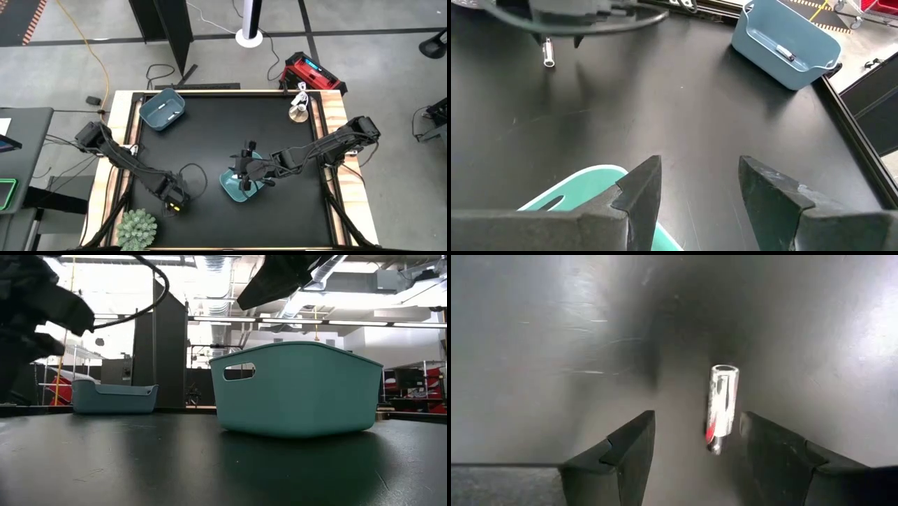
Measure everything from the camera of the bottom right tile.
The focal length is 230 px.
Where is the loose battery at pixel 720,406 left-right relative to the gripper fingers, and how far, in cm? right: 1.5 cm
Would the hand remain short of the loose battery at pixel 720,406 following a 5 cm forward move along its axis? nope
